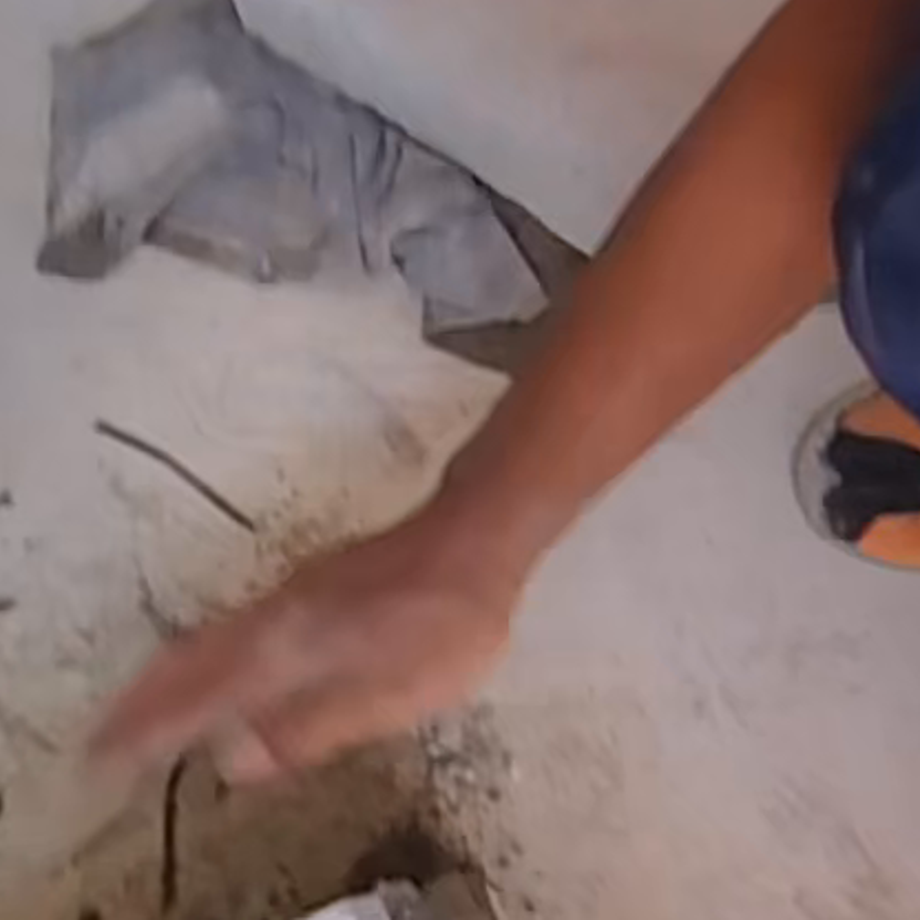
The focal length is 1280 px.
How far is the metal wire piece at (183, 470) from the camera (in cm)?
66.9
